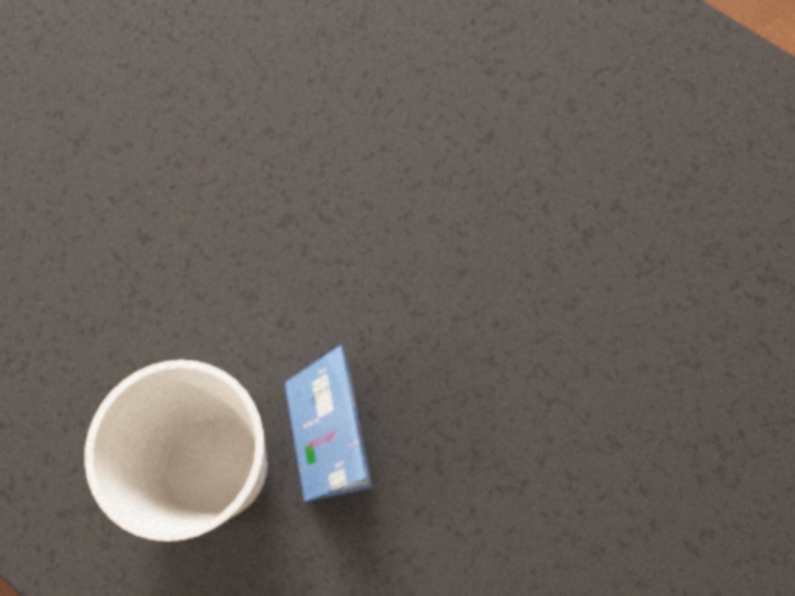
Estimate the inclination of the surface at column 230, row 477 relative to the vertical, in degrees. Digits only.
90
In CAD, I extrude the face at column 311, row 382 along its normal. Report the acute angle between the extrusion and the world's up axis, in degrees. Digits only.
57
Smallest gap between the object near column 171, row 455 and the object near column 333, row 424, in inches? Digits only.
0.7
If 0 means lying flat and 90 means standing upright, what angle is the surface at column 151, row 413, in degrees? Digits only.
81
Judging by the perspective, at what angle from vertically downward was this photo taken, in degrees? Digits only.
17
